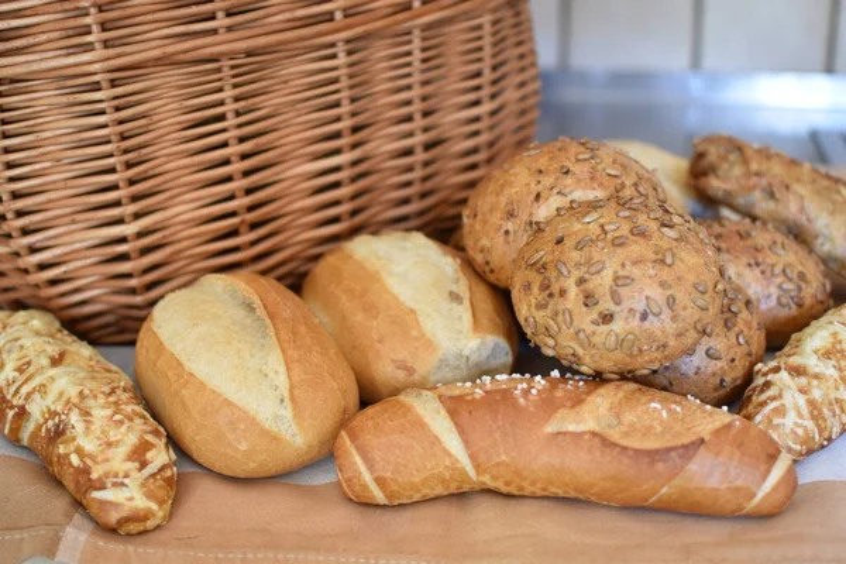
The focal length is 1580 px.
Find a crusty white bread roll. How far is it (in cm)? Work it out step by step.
Pixel: (563, 449)
Edges: (339, 436), (791, 461)
Size in the image = sqrt((791 - 339)^2 + (461 - 436)^2) = 453 px
Real size ≈ 19.7 cm
Depth = focal length * real size / size in the image = 1580 * 19.7 / 453 = 68.7 cm
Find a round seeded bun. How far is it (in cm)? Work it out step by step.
Pixel: (544, 196)
Edges: (464, 237), (626, 155)
Size in the image = sqrt((626 - 464)^2 + (237 - 155)^2) = 182 px
Real size ≈ 8.7 cm
Depth = focal length * real size / size in the image = 1580 * 8.7 / 182 = 75.5 cm
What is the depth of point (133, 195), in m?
0.77
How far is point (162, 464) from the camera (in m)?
0.69
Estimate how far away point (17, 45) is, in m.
0.71
